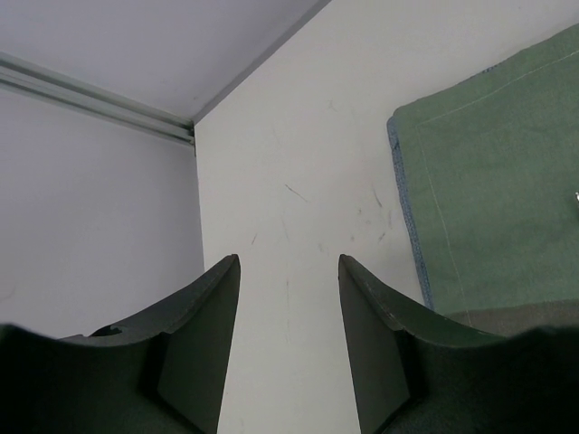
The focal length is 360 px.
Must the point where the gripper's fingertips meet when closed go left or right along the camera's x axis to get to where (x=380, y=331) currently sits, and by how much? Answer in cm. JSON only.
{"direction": "right", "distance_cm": 2.2}

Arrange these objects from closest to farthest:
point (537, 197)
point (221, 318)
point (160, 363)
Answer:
point (160, 363), point (221, 318), point (537, 197)

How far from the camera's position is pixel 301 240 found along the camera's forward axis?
35.2 cm

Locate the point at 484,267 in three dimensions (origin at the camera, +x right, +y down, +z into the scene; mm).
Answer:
(125, 29, 228)

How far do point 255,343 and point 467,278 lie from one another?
0.233 m

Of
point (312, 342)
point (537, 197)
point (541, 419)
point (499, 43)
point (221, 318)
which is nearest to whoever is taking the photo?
point (541, 419)

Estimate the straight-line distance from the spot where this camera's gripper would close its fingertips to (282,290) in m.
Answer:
0.219

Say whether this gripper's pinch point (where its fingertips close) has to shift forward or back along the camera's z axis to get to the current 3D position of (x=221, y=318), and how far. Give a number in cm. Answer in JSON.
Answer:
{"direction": "back", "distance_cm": 3.6}

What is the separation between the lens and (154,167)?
535mm

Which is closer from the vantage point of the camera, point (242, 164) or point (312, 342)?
point (312, 342)

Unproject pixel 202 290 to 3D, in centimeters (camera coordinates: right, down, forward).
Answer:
(-2.6, 2.0, 10.2)

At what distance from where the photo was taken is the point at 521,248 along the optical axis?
215mm

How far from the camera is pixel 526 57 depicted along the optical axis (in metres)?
0.222

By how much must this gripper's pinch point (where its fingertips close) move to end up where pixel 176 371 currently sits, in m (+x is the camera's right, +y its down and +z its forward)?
(-0.022, 0.013, -0.078)

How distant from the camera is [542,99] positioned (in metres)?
0.214

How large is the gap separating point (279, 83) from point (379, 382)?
0.381 metres

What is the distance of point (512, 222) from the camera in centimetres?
22.0

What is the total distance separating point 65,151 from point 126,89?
0.120m

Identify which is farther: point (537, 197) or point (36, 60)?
point (36, 60)

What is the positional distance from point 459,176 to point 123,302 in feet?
1.328

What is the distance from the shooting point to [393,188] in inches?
11.28

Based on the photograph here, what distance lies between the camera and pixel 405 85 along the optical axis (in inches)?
11.44

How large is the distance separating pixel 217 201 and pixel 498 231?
33.5 centimetres

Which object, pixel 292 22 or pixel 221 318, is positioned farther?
pixel 292 22

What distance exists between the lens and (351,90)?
1.084 feet

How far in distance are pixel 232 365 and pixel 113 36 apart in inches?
15.98

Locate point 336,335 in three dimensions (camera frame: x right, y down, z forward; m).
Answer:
(0.039, 0.098, 0.308)
